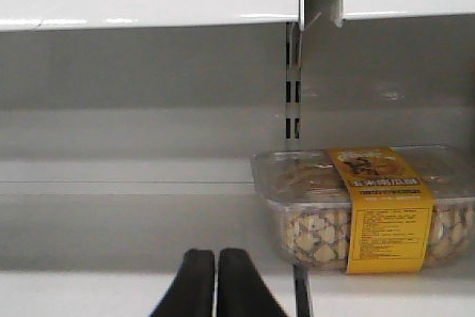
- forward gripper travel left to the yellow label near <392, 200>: 33.1cm
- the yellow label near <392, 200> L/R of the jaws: right
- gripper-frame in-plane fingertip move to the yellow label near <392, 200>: 16.1cm to the right and 14.1cm down
